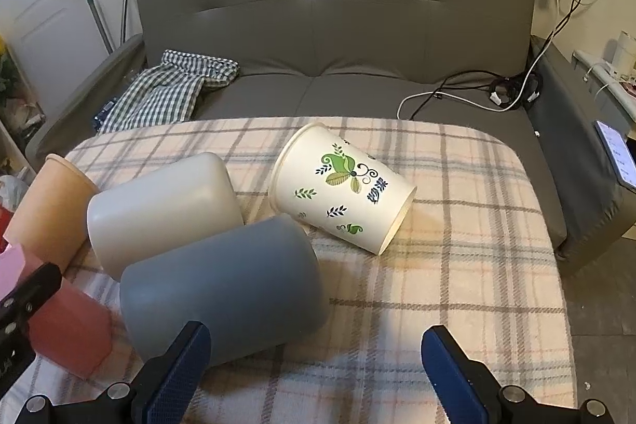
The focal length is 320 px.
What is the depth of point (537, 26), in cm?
59.3
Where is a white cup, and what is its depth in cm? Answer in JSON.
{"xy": [186, 202], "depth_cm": 18.8}
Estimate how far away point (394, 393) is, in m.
0.168
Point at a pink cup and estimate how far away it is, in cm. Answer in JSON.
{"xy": [70, 328], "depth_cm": 15.8}
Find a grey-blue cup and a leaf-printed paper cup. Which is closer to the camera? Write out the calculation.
Grey-blue cup: at (252, 282), depth ≈ 14.8 cm
Leaf-printed paper cup: at (327, 183), depth ≈ 19.1 cm
Comparison: 14.8 < 19.1
Answer: grey-blue cup
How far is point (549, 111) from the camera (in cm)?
54.6
